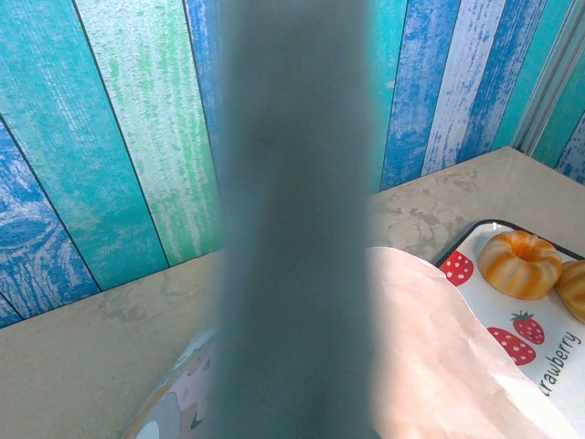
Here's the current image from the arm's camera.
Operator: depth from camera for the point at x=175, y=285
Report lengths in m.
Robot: 0.475 m.
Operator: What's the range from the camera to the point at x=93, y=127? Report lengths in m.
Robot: 0.374 m.
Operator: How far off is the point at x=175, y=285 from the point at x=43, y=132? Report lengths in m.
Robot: 0.233 m.
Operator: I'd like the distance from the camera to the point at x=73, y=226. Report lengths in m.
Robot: 0.423 m.
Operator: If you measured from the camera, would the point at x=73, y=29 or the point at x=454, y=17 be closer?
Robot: The point at x=73, y=29.
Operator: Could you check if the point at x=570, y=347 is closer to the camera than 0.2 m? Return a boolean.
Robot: False
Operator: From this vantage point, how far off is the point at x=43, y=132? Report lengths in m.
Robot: 0.355 m.
